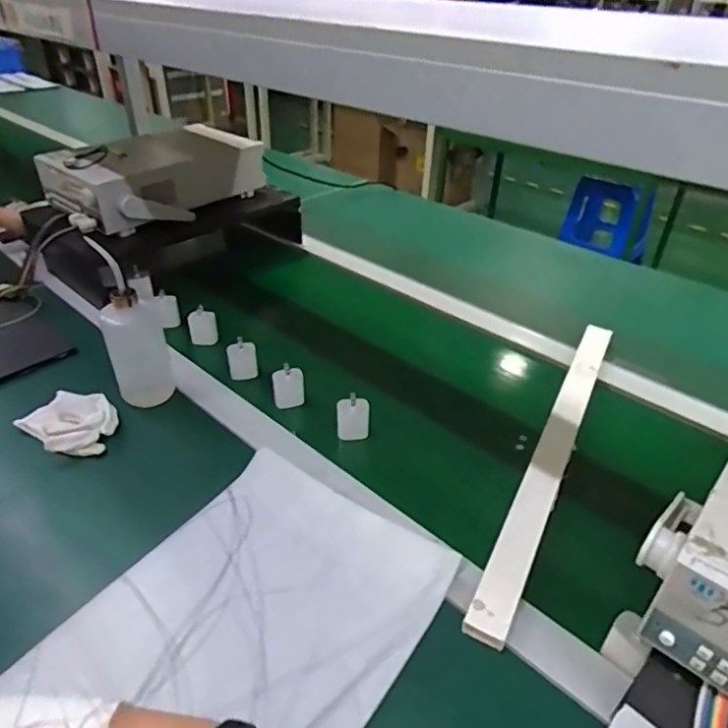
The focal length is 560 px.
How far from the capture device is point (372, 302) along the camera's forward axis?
1.162m

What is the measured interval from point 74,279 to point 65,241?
8.7 cm

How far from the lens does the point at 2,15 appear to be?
82.2 centimetres

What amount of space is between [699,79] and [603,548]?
1.961ft

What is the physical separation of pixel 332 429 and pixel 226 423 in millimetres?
140

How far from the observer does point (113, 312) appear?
69.8 centimetres

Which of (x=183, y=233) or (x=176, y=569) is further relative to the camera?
(x=183, y=233)

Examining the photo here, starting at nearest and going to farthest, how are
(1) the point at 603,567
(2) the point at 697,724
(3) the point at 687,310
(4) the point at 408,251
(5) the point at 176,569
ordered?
(2) the point at 697,724
(5) the point at 176,569
(1) the point at 603,567
(3) the point at 687,310
(4) the point at 408,251

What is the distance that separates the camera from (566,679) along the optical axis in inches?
19.50

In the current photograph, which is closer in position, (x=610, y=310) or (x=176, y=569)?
(x=176, y=569)

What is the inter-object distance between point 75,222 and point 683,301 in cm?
111.2

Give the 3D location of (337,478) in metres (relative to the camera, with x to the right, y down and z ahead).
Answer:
(-0.030, 0.131, 0.635)

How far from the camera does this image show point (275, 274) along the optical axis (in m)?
1.127

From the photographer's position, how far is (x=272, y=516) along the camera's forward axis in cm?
60.4

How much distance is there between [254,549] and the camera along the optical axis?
580mm

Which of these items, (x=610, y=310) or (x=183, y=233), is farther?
(x=610, y=310)

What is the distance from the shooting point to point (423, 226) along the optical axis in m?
1.274

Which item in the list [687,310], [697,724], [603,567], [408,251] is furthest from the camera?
[408,251]

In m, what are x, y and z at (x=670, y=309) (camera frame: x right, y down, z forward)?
(0.601, -0.107, 1.091)

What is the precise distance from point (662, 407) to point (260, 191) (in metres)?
0.830

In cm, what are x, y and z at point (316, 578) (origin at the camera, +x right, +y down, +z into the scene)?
(-4.8, 21.8, 56.4)

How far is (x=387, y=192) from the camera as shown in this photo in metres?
1.387

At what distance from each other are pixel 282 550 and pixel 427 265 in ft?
2.745
